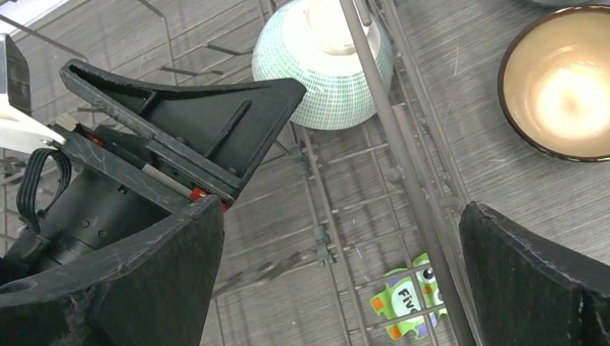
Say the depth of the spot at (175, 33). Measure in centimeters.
50.8 cm
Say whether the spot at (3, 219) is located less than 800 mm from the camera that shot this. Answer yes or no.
yes
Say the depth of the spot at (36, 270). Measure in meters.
0.217 m
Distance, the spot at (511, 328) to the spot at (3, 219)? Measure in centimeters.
61.7 cm
